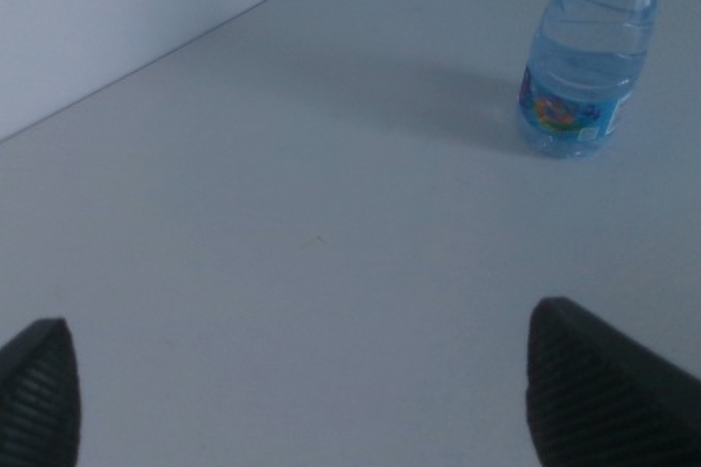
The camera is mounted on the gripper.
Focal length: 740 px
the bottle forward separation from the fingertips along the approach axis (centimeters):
31.7
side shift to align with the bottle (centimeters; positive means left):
-16.9
